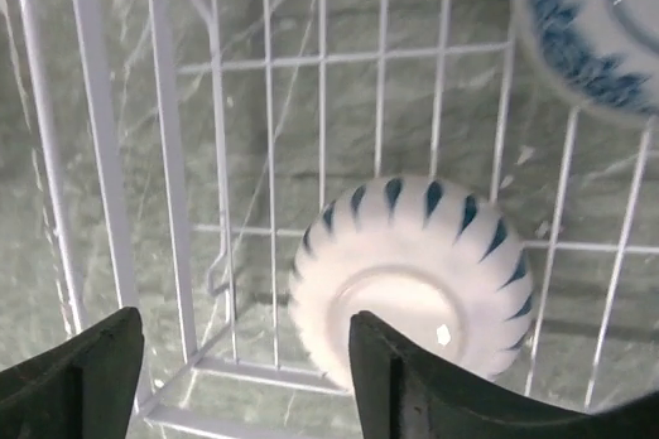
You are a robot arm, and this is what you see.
Does the ribbed bowl at pixel column 419, row 283 show up to the left of the hand in the frame? Yes or no? No
Alignment check: must the blue-and-white bowl at pixel column 596, row 24 move left or right in the picture to be in line with the fixed gripper? left
To place the ribbed bowl at pixel column 419, row 283 at the blue-and-white bowl at pixel column 596, row 24, would a person move it down or up in the picture? up
